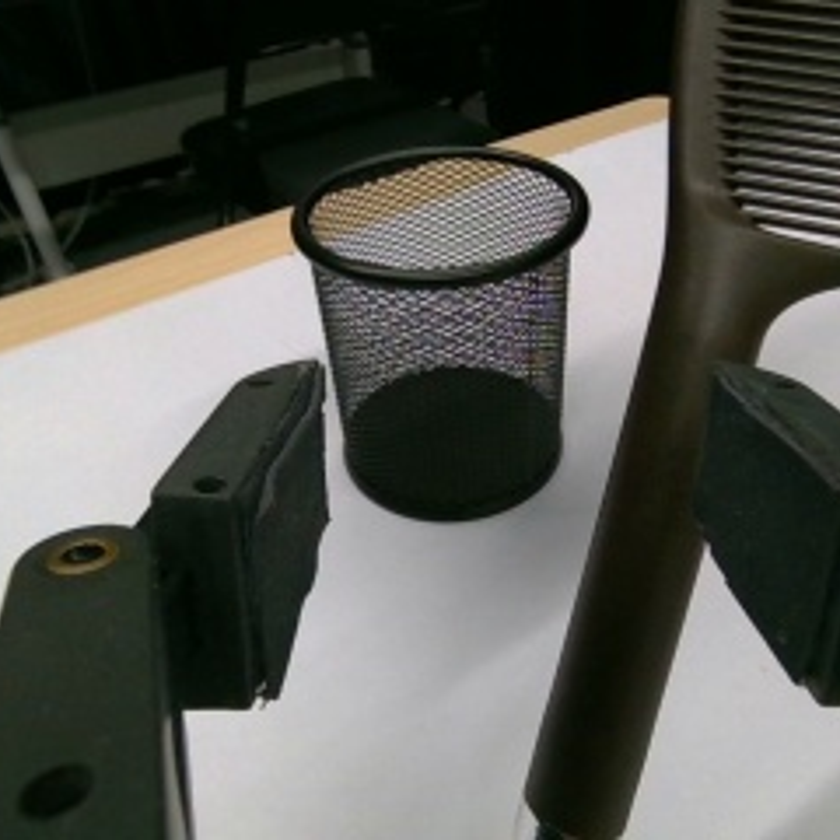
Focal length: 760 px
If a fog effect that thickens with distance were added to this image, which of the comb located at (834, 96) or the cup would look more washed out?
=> the cup
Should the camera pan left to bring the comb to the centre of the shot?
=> no
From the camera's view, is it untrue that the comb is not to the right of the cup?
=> yes
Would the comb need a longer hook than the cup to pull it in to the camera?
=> no
